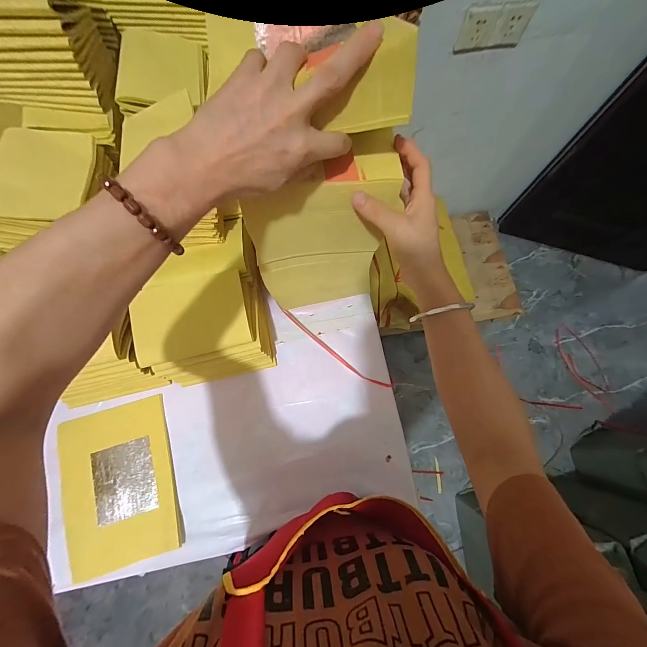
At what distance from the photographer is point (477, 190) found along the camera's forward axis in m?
1.421

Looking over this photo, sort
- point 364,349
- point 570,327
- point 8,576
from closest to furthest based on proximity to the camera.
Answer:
point 8,576 < point 364,349 < point 570,327

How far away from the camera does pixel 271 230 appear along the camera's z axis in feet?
1.097

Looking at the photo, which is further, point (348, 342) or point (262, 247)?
point (348, 342)

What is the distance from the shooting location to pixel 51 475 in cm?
46.9

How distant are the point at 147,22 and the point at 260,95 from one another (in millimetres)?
557

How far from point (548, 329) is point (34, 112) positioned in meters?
1.911

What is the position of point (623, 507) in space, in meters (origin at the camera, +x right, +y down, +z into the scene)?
(1.046, 0.641, 1.022)

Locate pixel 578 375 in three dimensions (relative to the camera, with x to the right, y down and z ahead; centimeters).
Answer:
(123.1, 25.4, 143.2)

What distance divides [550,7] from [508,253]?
1.059 m

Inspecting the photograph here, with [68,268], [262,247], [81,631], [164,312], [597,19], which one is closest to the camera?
[68,268]

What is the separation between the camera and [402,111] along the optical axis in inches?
9.29

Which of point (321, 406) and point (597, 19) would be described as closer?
point (321, 406)

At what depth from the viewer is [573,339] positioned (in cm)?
147.4

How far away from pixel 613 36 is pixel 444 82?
500mm

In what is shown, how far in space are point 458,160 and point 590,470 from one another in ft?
4.664

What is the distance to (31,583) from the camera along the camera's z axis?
5.52 inches

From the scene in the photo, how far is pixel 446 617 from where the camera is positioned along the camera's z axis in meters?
0.178

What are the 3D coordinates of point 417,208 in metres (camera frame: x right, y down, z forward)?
(0.089, -0.107, 0.284)

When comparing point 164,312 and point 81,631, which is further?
point 81,631

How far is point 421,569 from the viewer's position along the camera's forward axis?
21.3 cm

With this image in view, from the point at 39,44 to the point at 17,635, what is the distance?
0.632 meters

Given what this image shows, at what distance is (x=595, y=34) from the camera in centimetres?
89.0
